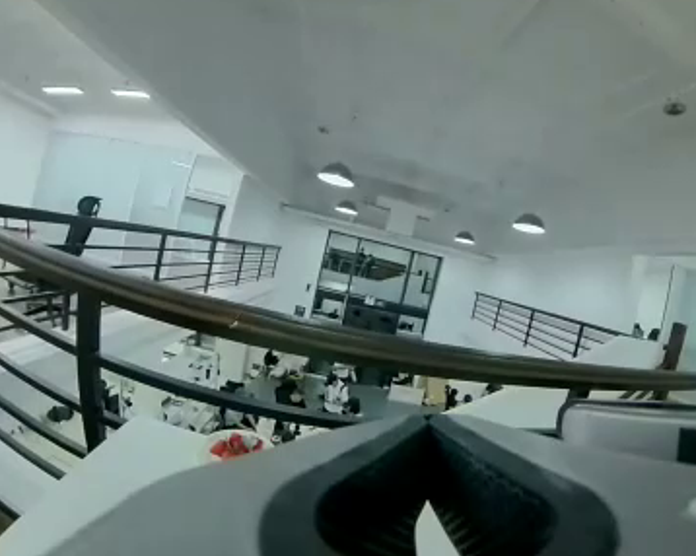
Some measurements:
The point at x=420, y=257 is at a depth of 8.10m.
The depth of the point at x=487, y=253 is 7.34m.
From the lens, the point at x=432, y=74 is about 3.23m away.
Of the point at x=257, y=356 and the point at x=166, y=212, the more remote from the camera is the point at x=257, y=356.
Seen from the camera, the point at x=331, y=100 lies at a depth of 4.33m.
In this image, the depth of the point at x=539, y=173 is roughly 4.31m.
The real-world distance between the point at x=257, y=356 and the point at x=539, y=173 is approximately 8.50m.
